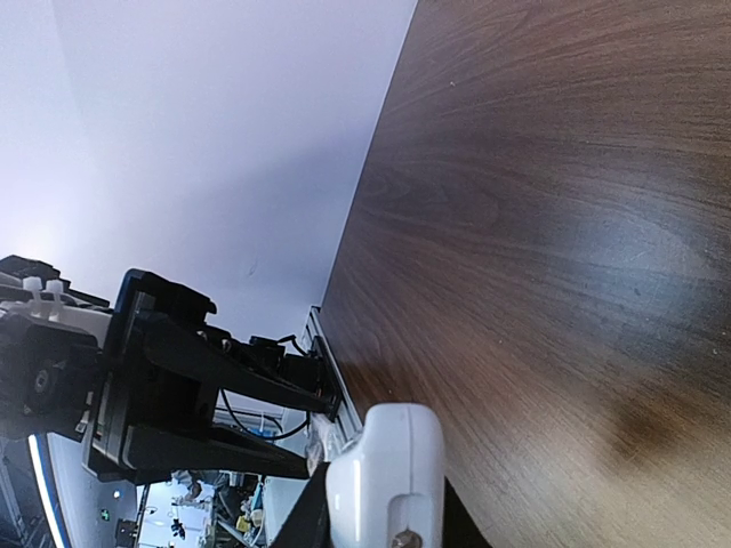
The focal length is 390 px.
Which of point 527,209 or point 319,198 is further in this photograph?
point 319,198

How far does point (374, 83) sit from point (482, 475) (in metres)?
0.655

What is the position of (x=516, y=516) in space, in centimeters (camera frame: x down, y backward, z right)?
(14.7, -18.9, 8.7)

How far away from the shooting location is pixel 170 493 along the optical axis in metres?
3.247

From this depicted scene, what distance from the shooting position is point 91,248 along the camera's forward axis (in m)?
0.635

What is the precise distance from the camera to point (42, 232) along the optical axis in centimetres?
59.5

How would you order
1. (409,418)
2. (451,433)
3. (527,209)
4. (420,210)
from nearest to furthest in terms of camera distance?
(409,418) → (527,209) → (451,433) → (420,210)

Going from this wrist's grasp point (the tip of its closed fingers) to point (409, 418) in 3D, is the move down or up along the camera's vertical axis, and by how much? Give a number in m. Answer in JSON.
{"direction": "up", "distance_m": 0.029}

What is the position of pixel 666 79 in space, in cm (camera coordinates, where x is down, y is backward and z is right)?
(-10.6, -15.1, 16.2)

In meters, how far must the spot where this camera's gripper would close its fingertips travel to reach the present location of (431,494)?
0.041

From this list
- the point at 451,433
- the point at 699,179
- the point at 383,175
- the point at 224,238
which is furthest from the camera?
the point at 224,238

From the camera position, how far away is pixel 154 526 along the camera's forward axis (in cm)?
277.1

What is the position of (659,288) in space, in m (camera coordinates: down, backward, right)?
(0.008, -0.148, 0.136)

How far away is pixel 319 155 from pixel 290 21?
0.272 m

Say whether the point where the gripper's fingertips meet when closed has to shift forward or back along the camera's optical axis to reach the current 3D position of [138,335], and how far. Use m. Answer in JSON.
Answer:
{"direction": "forward", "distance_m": 0.050}

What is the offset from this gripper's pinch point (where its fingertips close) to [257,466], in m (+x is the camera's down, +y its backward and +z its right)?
(0.023, -0.044, -0.047)

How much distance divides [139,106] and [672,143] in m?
0.769

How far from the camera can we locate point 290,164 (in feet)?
2.250

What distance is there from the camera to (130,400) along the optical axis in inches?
5.22

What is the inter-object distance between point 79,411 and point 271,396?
77 mm

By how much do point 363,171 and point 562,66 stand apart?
0.467 metres

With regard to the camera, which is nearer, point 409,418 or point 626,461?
point 409,418

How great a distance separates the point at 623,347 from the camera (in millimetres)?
161

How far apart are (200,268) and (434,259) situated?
51.8cm

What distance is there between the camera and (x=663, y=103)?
15.4 centimetres

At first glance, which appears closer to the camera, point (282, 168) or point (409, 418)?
point (409, 418)

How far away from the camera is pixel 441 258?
1.168 ft
